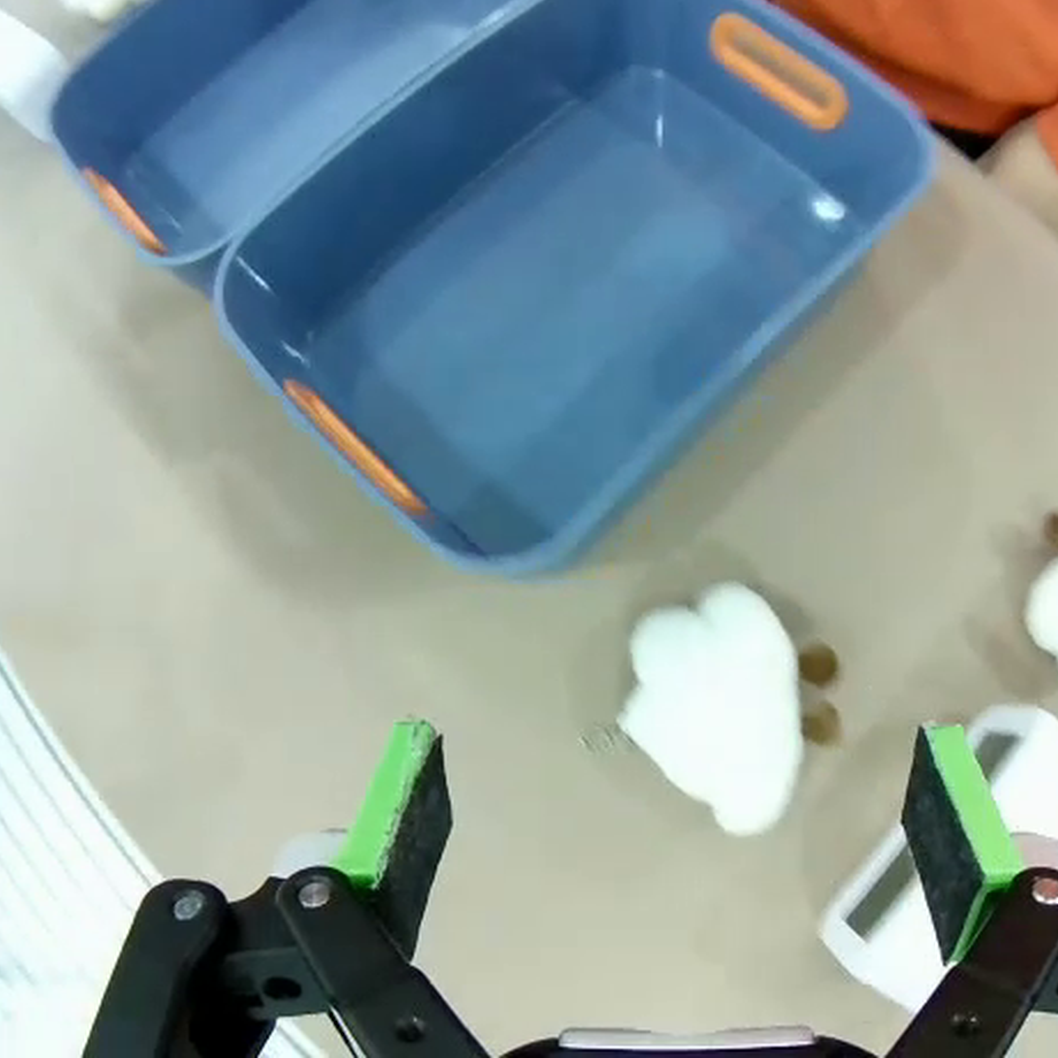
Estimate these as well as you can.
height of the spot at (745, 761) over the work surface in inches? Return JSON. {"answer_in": 1.6}
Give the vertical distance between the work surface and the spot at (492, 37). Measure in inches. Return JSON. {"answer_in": 3.8}
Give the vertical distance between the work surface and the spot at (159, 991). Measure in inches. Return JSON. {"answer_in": 12.1}
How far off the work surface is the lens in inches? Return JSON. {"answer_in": 15.2}
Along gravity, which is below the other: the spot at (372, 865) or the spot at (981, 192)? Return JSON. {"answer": "spot at (981, 192)"}
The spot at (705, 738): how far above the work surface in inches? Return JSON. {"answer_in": 1.6}
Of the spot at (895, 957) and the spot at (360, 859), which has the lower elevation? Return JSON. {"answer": "spot at (895, 957)"}
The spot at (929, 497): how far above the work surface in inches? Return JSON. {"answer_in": 0.0}
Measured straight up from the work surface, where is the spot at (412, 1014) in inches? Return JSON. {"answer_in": 12.0}
